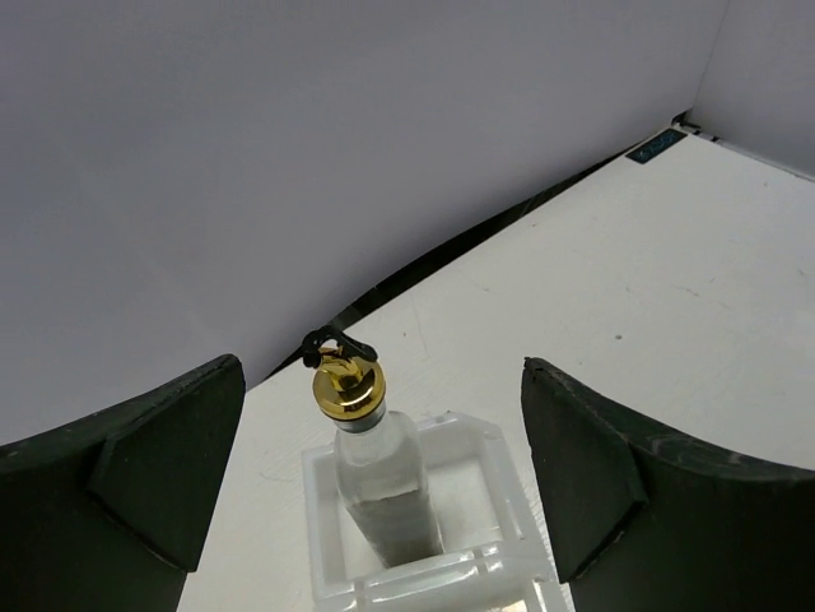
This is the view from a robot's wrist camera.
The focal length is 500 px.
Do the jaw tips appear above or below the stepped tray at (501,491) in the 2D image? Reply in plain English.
In the 2D image, the jaw tips are above the stepped tray at (501,491).
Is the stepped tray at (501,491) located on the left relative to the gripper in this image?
No.
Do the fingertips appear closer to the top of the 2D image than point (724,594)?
Yes.
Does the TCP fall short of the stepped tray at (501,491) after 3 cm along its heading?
Yes.
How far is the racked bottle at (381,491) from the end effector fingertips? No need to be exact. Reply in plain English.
The racked bottle at (381,491) sits 18 cm from the gripper's fingertips.
